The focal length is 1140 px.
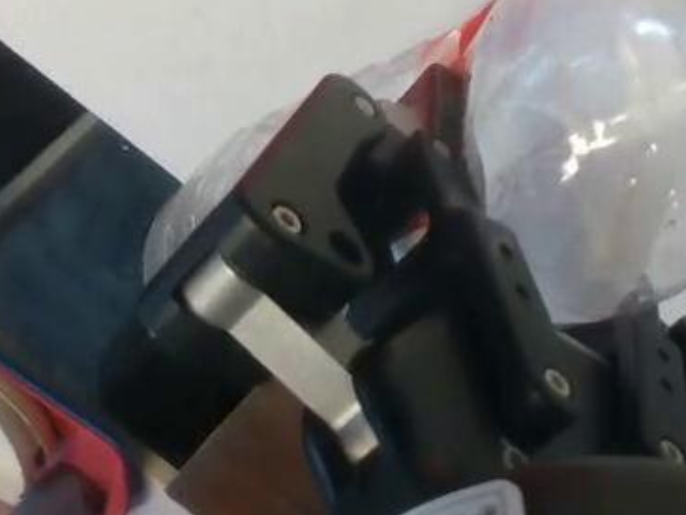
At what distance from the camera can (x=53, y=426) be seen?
1248mm

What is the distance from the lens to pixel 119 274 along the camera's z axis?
2.718 meters

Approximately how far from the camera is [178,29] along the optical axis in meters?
0.599

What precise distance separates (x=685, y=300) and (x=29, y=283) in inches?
104.94

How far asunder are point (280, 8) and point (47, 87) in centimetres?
116.2

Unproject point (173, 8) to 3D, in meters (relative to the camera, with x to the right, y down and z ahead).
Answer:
(-0.086, -0.127, 0.589)

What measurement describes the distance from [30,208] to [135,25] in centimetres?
120.0

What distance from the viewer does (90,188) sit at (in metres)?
2.513

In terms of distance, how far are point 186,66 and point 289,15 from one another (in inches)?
3.62

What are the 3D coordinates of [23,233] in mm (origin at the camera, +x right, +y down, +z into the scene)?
(-794, -60, 2847)

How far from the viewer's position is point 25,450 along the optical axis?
4.029 ft

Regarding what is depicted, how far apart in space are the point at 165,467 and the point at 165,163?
65.8 cm

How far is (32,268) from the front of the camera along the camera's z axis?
2.937 m

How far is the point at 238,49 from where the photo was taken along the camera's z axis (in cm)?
58.4

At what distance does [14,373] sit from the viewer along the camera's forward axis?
1201 mm

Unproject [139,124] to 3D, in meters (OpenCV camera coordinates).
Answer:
(-0.120, -0.078, 0.679)

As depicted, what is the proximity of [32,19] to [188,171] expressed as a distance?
4.79 inches

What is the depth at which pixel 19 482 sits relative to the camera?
126.0cm
